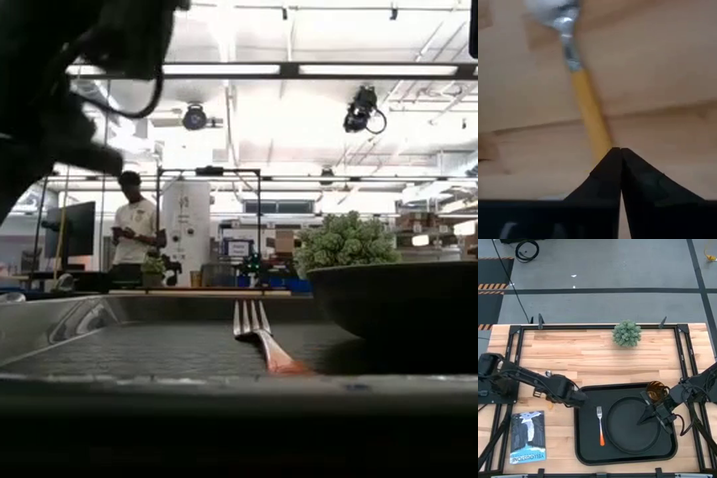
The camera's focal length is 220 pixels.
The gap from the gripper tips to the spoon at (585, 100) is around 70 millimetres.
